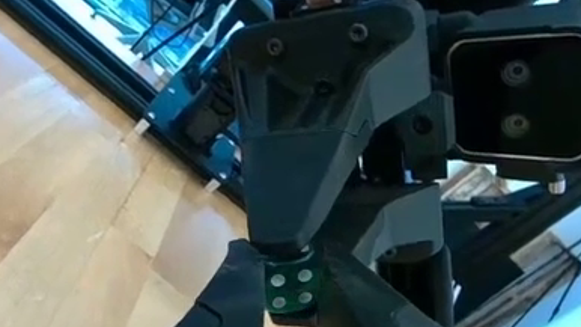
What's the distance from my viewpoint to point [255, 259] (millimetres)? A rough figure will do. Tell me briefly. Answer: It's roughly 95 millimetres from the lens.
Find the distance between point [85, 265] and the camera. (Unit: millimetres) A rough figure will do. Tell me briefly. Answer: Estimated at 338 millimetres.
Farther one, point [480, 249] or point [346, 294]? Tell me briefly. Answer: Point [480, 249] is more distant.
Which is closer: point [149, 270], point [119, 168]? Tell me briefly. Answer: Closer: point [149, 270]
does point [392, 74] sit further than 200 millimetres away from the lens Answer: No.
